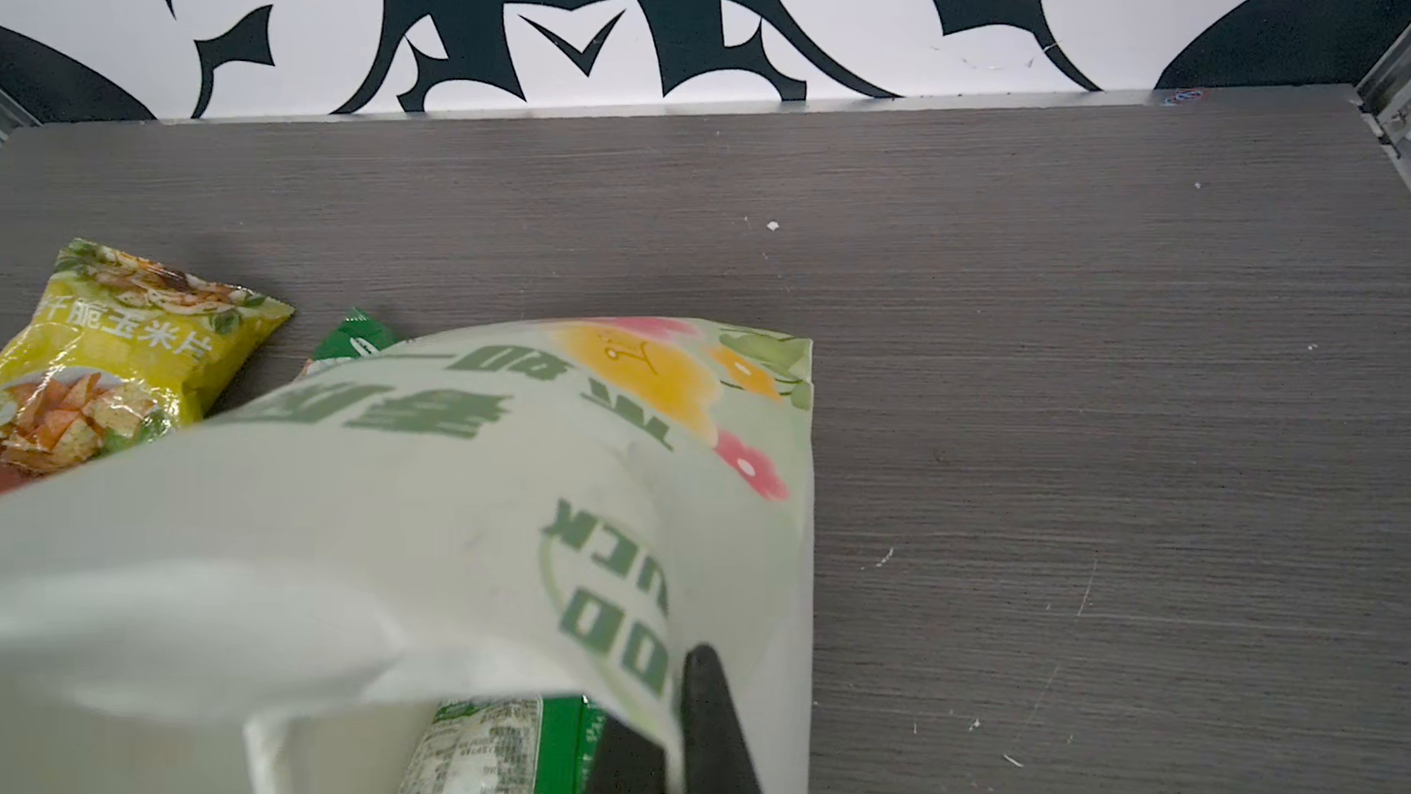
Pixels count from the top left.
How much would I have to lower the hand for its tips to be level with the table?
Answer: roughly 22.9 cm
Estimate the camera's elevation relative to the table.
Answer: roughly 33.5 cm
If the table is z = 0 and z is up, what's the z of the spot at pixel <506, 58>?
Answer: roughly 2.6 cm
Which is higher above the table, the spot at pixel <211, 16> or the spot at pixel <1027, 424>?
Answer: the spot at pixel <211, 16>
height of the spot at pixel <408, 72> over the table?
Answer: roughly 1.7 cm
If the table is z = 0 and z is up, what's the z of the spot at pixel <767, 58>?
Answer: roughly 1.8 cm
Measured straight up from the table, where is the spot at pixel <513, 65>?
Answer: roughly 1.9 cm
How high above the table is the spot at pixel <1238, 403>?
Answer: roughly 0.0 cm
